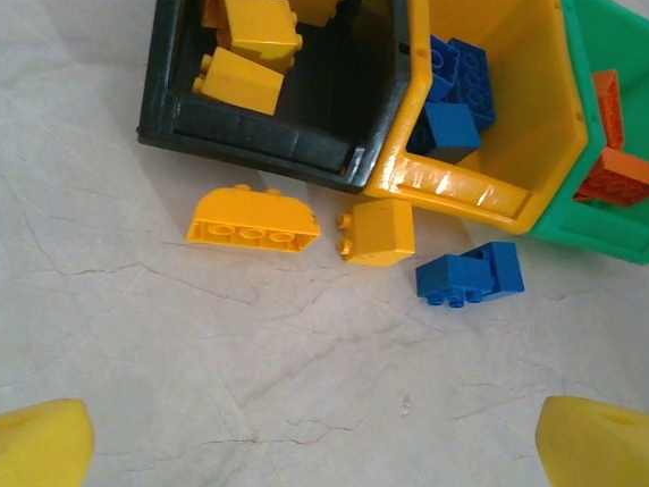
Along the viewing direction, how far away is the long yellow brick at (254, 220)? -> The camera depth at the long yellow brick at (254, 220) is 21 cm.
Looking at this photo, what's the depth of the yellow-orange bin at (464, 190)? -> From the viewpoint of this photo, the yellow-orange bin at (464, 190) is 27 cm away.
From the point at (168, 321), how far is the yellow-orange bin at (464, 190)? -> The point at (168, 321) and the yellow-orange bin at (464, 190) sit about 18 cm from each other.
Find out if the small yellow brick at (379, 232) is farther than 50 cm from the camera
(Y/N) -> N
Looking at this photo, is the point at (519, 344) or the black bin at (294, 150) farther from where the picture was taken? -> Of the pair the point at (519, 344) and the black bin at (294, 150), the one farther out is the point at (519, 344).
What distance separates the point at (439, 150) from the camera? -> The distance from the camera to the point at (439, 150) is 28 cm.
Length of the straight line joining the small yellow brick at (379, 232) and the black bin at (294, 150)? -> The straight-line distance between the small yellow brick at (379, 232) and the black bin at (294, 150) is 6 cm.
